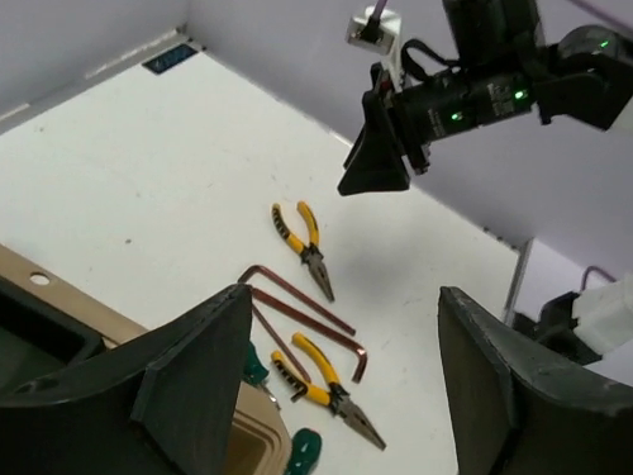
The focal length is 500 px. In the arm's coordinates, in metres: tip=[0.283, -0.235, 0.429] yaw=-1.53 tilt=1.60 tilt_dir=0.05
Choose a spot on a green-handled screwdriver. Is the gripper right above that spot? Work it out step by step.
Green-handled screwdriver: at (307, 443)
Where the gripper would land: below the picture
Error right in the picture ≈ 0.097 m
Error up in the picture ≈ 0.090 m
Picture right, in the arm's axes = (cos(yaw), sin(yaw)) = (cos(-1.53), sin(-1.53)) = (0.041, -0.999)
Picture up, in the arm's axes = (-sin(yaw), cos(yaw)) = (0.999, 0.041)
Move = error right · picture right + error up · picture up = 0.097 · (0.041, -0.999) + 0.090 · (0.999, 0.041) = (0.094, -0.093) m
New position = tip + move = (0.283, -0.235) + (0.094, -0.093) = (0.377, -0.328) m
Length of the move = √(0.094² + (-0.093)²) = 0.132 m
Lined up (within 0.02 m)? 0.132 ≥ 0.02, so no
